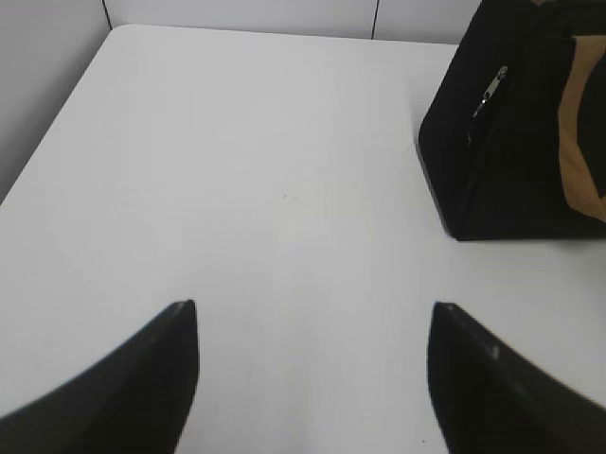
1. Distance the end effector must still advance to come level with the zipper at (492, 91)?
The forward offset of the zipper at (492, 91) from the gripper's fingertips along the gripper's axis is 0.277m.
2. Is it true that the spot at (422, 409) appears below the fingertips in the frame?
Yep.
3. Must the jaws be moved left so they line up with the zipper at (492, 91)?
Nope.
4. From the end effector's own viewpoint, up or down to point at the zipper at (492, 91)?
For the fingers to point right at the zipper at (492, 91), the wrist-cam view says move up.
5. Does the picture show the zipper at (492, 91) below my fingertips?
Nope.
